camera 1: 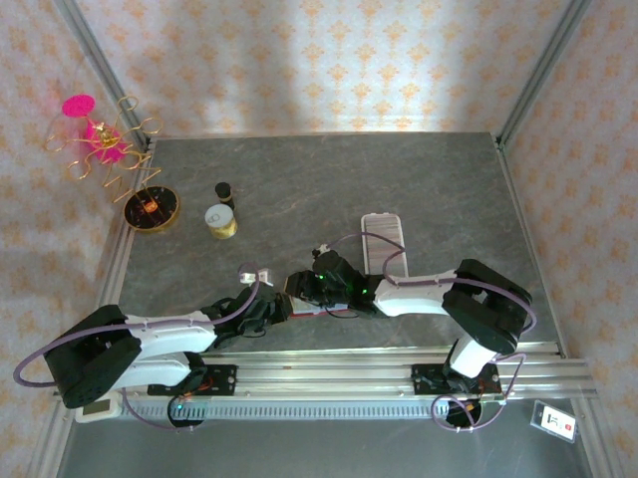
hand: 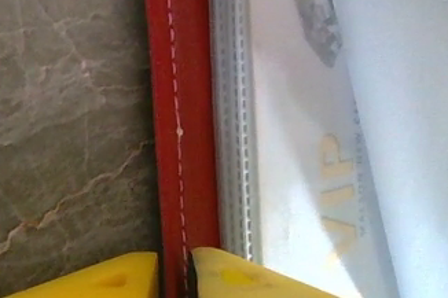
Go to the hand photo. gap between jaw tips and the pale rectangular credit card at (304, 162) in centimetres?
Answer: 3.4
